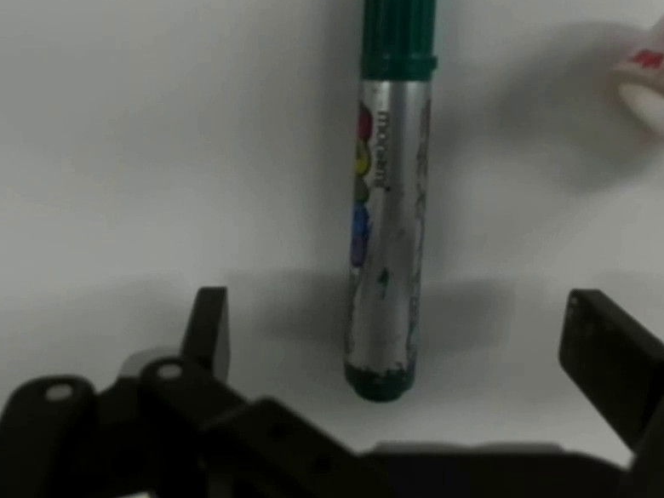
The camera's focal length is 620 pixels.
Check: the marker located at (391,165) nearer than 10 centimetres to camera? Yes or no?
no

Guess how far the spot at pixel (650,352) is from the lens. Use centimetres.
13.2 centimetres from the camera.

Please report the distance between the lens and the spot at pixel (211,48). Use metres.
0.152 metres or so.

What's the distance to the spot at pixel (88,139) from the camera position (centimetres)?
Approximately 15.7 centimetres.

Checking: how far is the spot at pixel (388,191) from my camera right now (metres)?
0.151 metres from the camera.

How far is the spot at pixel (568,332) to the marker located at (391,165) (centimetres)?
The distance is about 6.3 centimetres.

